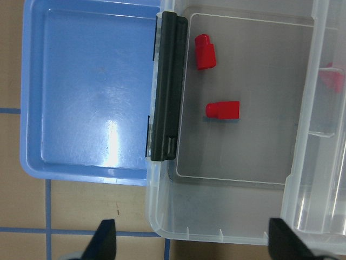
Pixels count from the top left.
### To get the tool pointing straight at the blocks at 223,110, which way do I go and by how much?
0.074 m right and 0.063 m up

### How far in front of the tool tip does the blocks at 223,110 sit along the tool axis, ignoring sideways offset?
0.287 m

